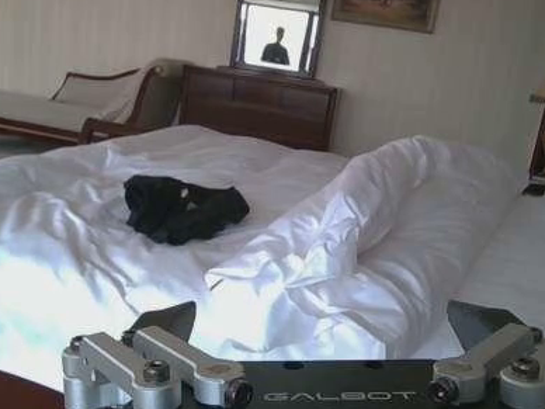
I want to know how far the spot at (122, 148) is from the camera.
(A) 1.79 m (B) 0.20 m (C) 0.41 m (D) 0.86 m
A
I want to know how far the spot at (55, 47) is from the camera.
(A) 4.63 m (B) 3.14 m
A
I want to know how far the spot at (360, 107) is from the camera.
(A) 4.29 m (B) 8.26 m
A
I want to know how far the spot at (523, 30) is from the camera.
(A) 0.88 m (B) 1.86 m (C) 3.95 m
C
